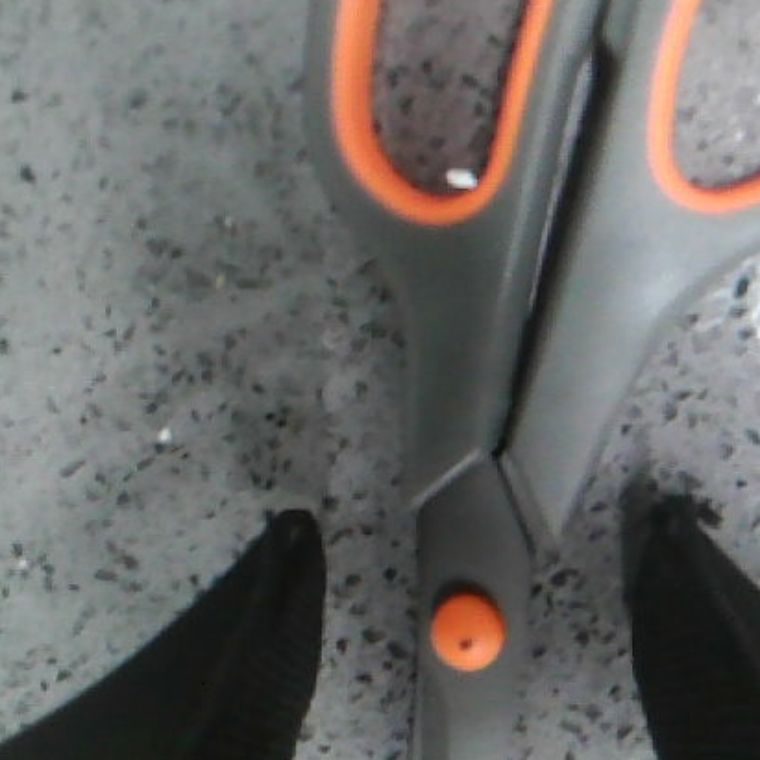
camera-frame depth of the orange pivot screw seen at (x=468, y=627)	12.4 cm
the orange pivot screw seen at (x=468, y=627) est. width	1.0 cm
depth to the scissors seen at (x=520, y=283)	11.7 cm
